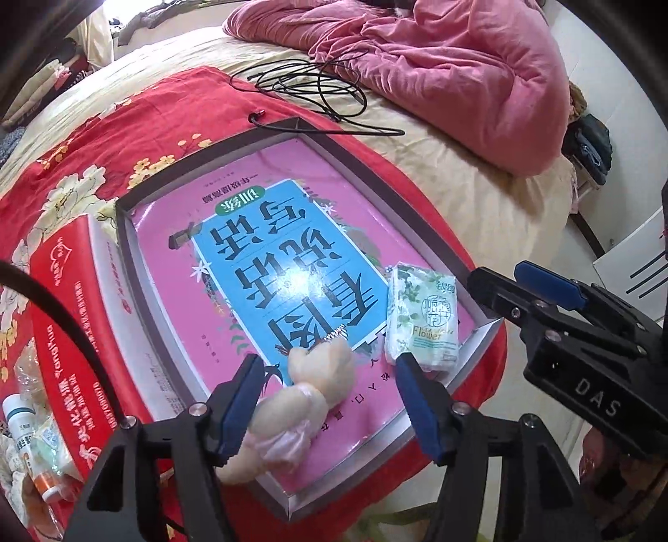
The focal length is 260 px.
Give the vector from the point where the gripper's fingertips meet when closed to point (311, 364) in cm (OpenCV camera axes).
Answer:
(-1.1, 0.7, 1.2)

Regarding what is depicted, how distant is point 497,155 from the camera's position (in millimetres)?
298

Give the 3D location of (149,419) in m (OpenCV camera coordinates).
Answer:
(-0.084, 0.059, 0.084)

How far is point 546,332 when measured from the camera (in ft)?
0.229

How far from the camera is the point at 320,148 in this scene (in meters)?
0.253

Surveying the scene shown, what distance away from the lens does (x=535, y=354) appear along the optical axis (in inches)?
2.81

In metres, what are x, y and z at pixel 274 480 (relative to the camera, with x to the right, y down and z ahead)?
(-0.039, 0.128, 0.136)

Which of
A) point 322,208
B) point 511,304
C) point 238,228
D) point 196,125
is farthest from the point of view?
point 196,125

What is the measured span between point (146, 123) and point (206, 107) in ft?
0.363

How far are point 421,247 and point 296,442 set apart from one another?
188mm

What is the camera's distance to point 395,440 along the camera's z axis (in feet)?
0.477

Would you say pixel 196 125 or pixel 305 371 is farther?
pixel 196 125

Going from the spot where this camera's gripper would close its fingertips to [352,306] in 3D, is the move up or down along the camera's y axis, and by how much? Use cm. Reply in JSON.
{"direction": "up", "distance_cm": 2.3}

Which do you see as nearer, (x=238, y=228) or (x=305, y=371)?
(x=305, y=371)

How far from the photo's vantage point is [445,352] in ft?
0.549

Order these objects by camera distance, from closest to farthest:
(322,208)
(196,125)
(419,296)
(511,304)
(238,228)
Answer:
(511,304), (419,296), (238,228), (322,208), (196,125)

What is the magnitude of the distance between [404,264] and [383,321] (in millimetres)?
47

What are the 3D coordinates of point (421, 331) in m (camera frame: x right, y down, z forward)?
(0.064, 0.028, 0.173)

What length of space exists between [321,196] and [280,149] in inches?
3.35

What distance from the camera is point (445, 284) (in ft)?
0.611

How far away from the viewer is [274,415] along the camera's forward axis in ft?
0.364

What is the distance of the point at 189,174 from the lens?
21.5 cm

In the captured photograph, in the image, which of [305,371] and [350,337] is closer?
[305,371]

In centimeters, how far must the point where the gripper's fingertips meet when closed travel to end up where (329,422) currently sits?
6.3

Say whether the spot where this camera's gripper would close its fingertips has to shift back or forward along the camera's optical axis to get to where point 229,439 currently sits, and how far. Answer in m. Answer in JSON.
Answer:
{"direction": "back", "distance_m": 0.060}

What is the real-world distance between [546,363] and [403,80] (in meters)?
0.443

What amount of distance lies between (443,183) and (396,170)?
0.262ft
